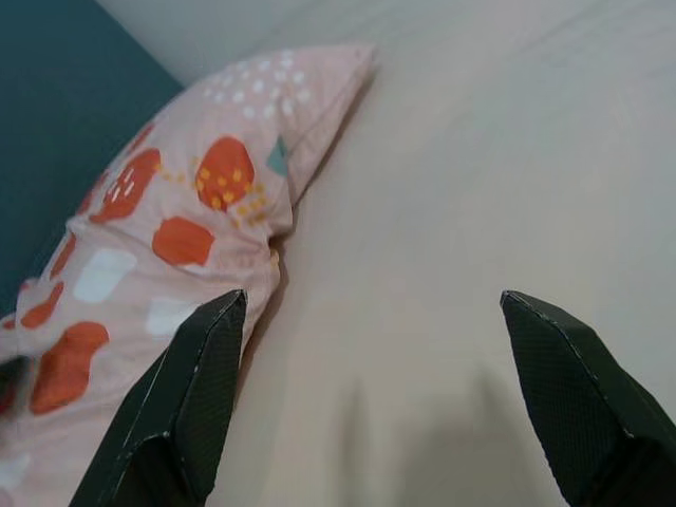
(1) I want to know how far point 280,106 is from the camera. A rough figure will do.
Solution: 17 in.
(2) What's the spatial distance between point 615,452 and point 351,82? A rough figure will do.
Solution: 18 in.
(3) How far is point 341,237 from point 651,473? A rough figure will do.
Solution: 12 in.
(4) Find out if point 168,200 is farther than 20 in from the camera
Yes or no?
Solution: No.
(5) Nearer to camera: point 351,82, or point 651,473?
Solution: Point 651,473.
